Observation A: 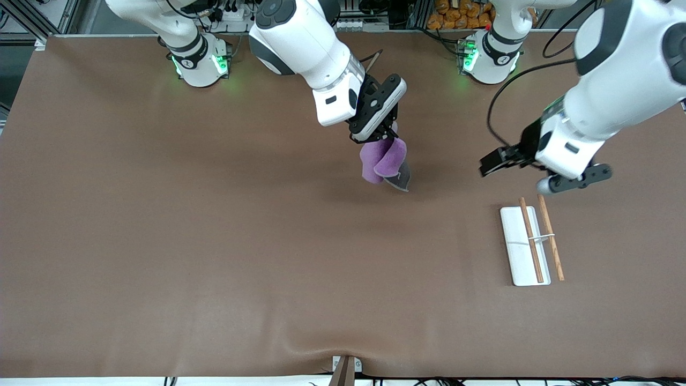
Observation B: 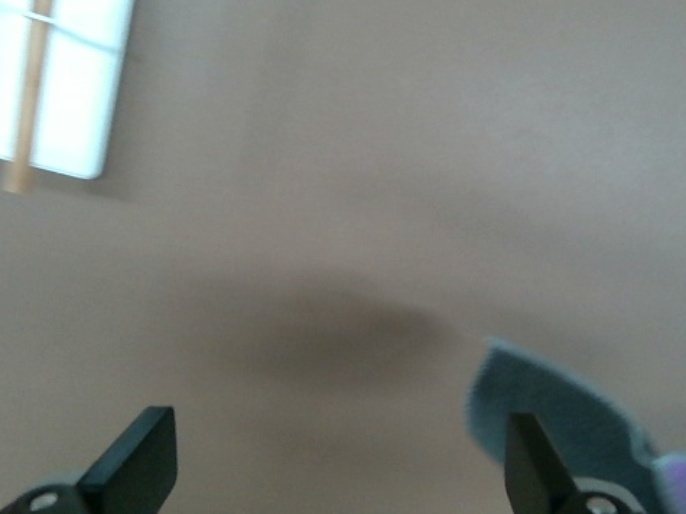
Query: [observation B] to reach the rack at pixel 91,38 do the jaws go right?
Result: no
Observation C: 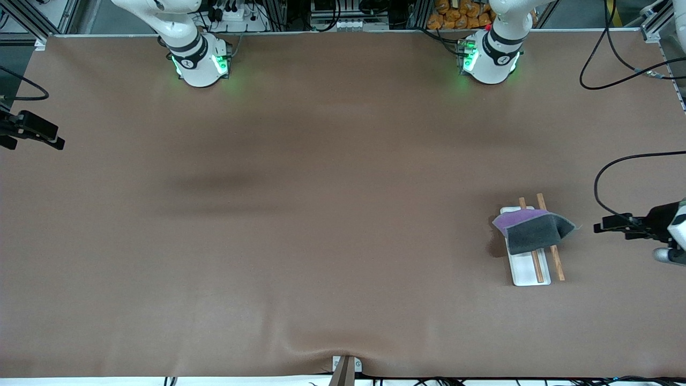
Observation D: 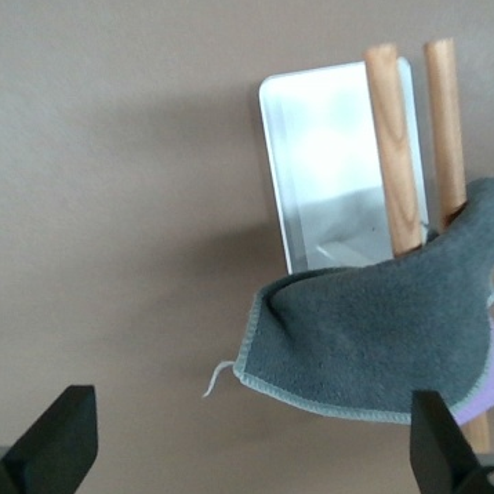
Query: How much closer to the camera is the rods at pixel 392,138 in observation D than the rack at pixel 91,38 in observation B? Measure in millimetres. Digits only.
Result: 210
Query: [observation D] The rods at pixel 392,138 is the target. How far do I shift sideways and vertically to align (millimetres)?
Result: 57 to the right, 91 up
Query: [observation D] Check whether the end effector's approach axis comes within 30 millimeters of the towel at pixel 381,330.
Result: no
